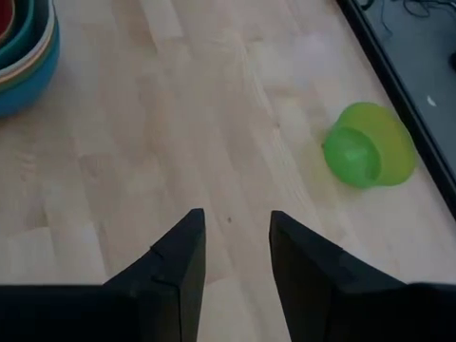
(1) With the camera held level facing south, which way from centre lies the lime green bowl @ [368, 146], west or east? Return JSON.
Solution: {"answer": "west"}
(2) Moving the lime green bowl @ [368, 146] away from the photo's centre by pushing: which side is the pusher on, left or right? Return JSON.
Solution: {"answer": "left"}
